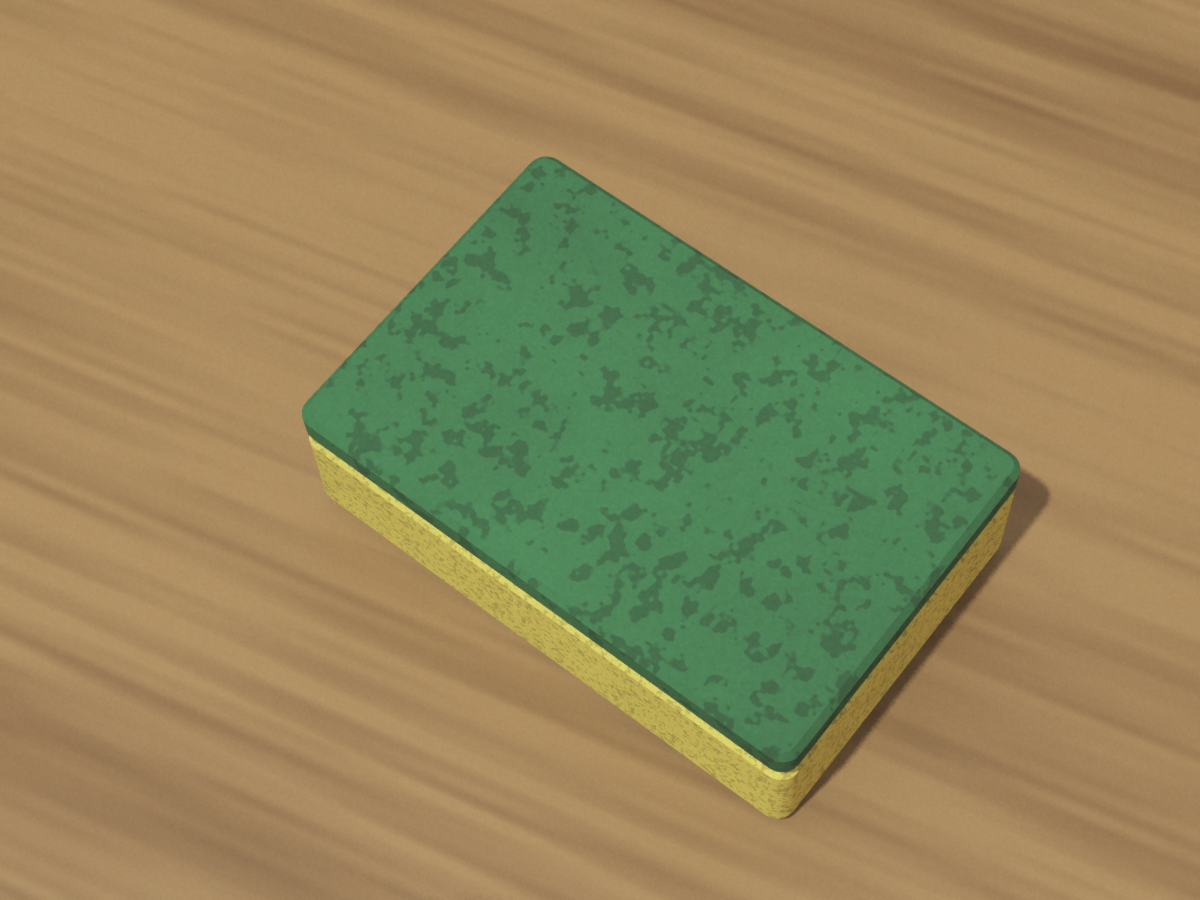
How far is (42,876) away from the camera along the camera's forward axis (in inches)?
13.12

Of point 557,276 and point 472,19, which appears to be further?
point 472,19

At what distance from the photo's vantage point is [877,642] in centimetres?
31.7

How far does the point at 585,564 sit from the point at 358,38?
0.385 feet

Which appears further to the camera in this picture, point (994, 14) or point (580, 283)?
point (994, 14)

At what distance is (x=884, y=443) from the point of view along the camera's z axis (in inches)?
12.98

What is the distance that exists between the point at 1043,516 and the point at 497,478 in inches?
3.26

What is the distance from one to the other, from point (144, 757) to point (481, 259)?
86 mm

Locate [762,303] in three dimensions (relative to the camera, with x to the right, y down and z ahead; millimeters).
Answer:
(23, -21, 340)

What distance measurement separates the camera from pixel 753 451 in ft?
1.082

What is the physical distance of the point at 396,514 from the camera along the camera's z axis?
340 millimetres

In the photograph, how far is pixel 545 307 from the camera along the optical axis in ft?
1.120

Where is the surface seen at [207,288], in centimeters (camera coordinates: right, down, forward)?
(-6.1, -2.5, 37.5)

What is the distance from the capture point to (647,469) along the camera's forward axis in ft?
1.080

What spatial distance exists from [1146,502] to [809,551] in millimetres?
61

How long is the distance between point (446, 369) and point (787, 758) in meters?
0.074

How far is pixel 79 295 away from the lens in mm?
376

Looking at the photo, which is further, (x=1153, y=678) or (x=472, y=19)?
(x=472, y=19)

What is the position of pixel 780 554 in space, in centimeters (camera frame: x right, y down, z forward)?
(2.4, 1.4, 32.3)

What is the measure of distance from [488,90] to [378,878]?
5.21 inches

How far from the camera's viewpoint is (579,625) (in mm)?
322
